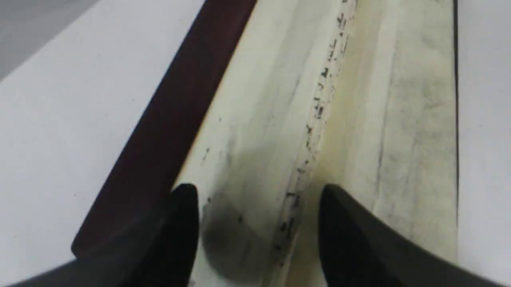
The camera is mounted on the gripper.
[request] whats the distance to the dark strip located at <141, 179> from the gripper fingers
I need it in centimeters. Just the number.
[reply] 5.1
